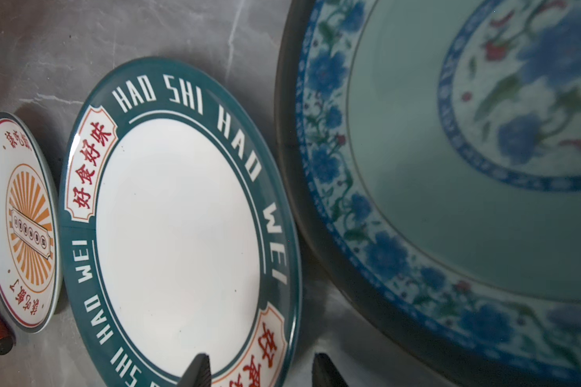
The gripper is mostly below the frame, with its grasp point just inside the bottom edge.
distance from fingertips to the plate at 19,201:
29.1 centimetres
